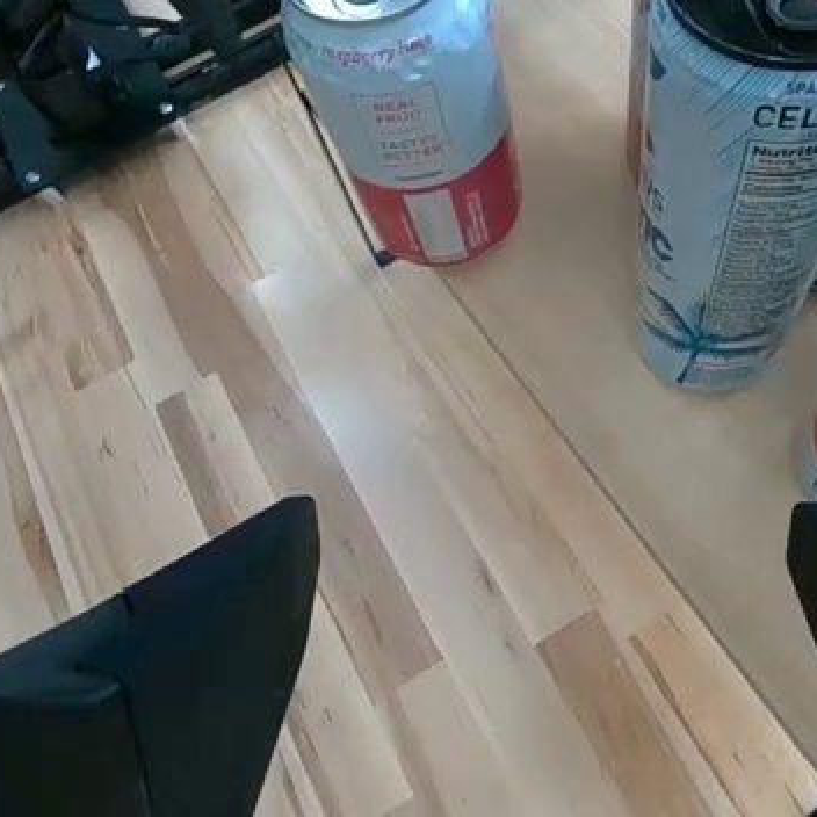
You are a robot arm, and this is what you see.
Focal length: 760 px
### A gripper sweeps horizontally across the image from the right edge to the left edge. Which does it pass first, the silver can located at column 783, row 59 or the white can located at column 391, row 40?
the silver can

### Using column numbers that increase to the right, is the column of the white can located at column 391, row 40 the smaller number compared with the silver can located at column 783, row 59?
yes

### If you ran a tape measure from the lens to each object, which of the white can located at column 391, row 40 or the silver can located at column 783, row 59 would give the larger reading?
the white can

